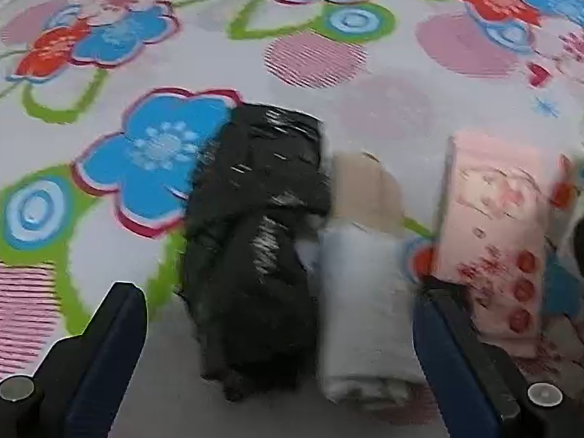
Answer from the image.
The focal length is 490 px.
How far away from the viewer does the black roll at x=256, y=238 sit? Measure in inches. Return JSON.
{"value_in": 5.8}
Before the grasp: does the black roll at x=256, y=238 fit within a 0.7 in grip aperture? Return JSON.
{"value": false}
